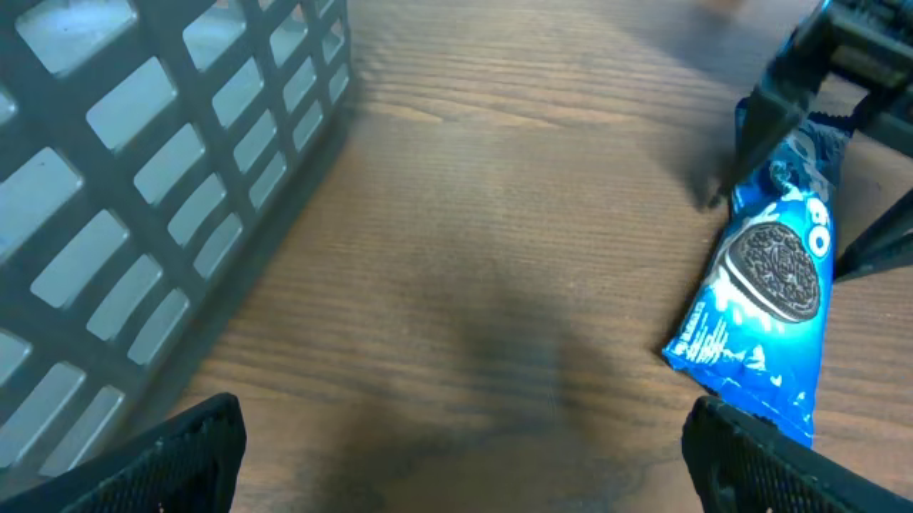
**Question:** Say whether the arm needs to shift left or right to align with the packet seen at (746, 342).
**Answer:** Right!

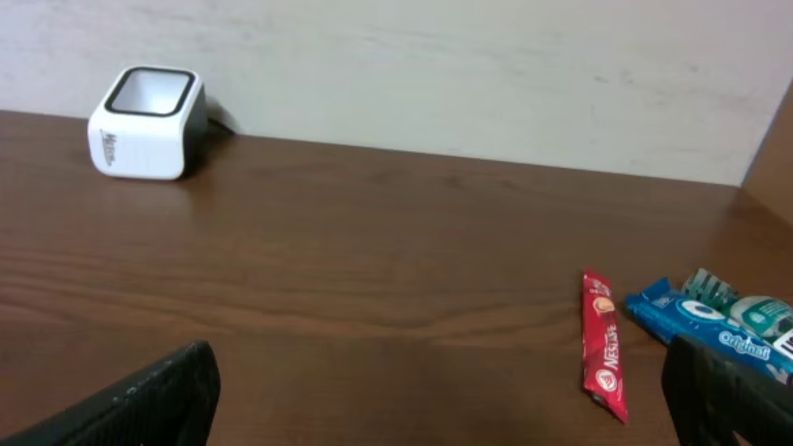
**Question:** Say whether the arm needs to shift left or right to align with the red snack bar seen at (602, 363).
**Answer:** Right!

